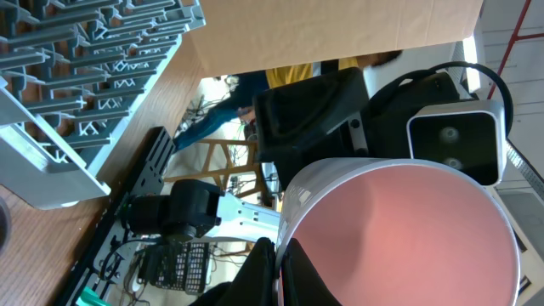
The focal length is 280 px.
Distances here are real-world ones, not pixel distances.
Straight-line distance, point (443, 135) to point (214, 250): 1945 mm.
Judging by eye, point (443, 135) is 156 mm from the camera.
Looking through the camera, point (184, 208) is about 396 mm away.
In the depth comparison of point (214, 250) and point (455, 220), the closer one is point (455, 220).
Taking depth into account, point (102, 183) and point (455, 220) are 322 mm apart.
